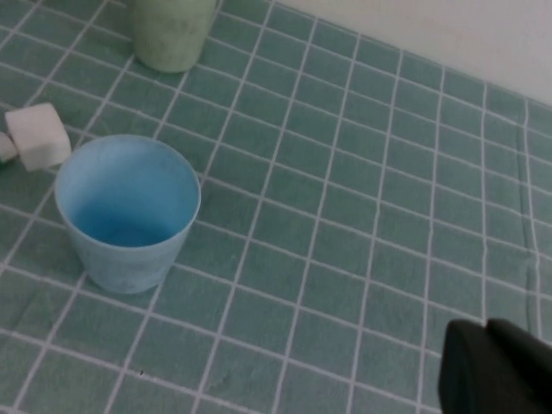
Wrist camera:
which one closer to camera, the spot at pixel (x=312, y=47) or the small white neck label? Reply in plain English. I don't see a small white neck label.
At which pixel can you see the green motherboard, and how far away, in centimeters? I can't tell, because I don't see any green motherboard.
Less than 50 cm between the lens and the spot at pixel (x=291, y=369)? yes
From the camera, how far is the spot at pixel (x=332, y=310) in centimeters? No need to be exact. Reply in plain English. The camera's distance to the spot at pixel (x=332, y=310) comes out to 39 cm.
